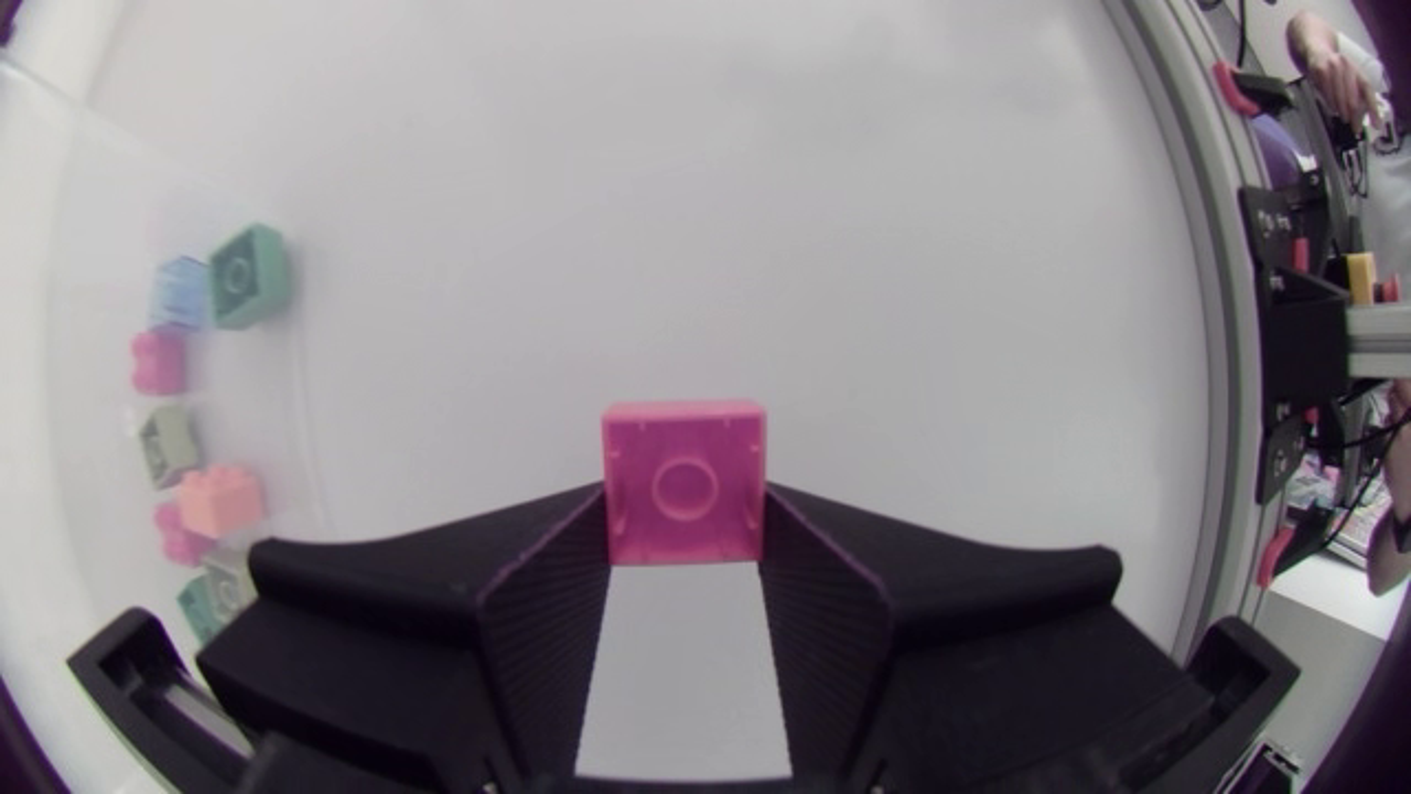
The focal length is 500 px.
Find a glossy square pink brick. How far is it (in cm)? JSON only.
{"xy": [686, 479], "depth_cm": 9.4}
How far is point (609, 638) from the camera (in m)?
0.152
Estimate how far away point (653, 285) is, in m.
0.152
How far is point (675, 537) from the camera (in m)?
0.094
